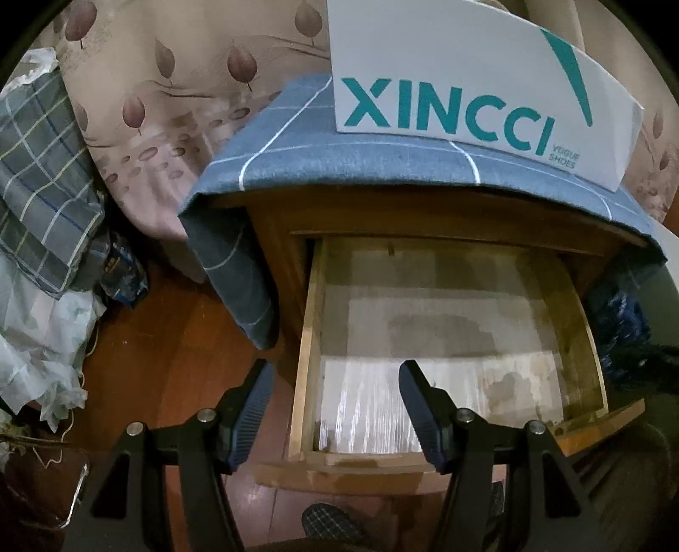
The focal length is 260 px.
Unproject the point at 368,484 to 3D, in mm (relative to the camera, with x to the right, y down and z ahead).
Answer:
(20, 113, 122)

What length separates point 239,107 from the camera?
39.4 cm

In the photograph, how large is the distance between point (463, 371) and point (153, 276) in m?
0.937

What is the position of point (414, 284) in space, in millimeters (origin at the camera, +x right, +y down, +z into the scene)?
(110, -12, 351)

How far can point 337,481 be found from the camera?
0.125 metres

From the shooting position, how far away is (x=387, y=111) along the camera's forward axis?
0.468 ft

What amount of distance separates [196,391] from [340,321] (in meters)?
0.440

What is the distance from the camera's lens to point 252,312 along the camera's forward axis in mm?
301

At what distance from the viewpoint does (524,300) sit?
32.2cm

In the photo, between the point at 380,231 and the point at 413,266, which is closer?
the point at 380,231

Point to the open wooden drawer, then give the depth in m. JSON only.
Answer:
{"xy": [446, 340], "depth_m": 0.302}

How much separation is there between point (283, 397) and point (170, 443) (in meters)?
0.496

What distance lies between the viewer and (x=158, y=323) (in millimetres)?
648

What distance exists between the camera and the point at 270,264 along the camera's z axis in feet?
0.850

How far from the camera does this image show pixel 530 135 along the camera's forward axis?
127mm

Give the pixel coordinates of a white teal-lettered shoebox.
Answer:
(480, 85)

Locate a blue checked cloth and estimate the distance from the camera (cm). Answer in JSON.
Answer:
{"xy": [382, 161], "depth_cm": 12.1}

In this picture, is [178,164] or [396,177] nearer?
[396,177]

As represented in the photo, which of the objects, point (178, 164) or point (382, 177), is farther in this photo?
point (178, 164)

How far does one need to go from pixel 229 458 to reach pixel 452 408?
0.074m
